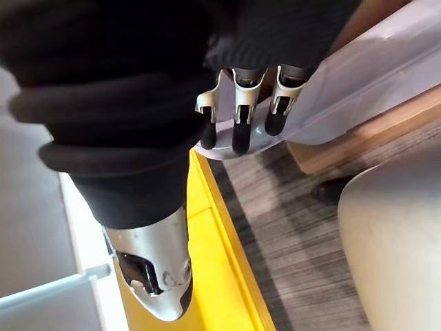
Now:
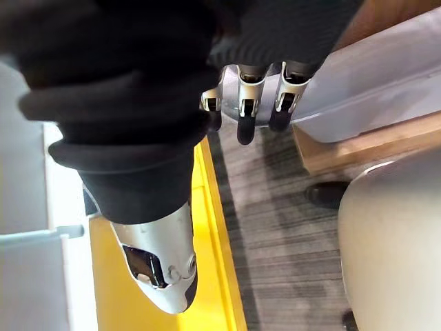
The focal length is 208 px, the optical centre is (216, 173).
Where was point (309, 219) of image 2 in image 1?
[322, 219]
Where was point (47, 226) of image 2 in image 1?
[77, 270]
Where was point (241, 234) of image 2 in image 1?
[259, 246]
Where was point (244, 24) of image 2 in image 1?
on the gripper
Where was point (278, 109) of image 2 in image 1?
moved
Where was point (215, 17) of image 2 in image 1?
on the gripper
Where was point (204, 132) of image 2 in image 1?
on the gripper
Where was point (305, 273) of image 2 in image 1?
[331, 274]
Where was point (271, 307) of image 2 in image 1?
[304, 315]
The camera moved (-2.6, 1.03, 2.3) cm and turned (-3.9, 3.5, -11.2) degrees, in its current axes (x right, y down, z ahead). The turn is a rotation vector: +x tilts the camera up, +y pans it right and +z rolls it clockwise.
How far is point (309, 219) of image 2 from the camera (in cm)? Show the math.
Match in image 1: (322, 219)
Lens distortion: small
Without the rotation = (322, 219) rotated by (3.9, -3.5, 11.2) degrees = (296, 221)
Parallax in x = 296 − 309 = -13 px
Pixels from centre = 296 − 216 = 80 px
Depth = (focal length × move right − pixels from centre × move ahead) ÷ parallax = (208 × (-2.6) − 80 × 2.3) ÷ (-13) = (-540.8 − 184) ÷ (-13) = -724.8 ÷ (-13) = 55.8 cm
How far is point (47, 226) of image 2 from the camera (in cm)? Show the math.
Match in image 1: (77, 270)
Lens distortion: small
Without the rotation = (77, 270) rotated by (3.9, -3.5, 11.2) degrees = (46, 227)
Parallax in x = 46 − 47 = -1 px, too small to triangulate
Depth ≈ 87.9 cm
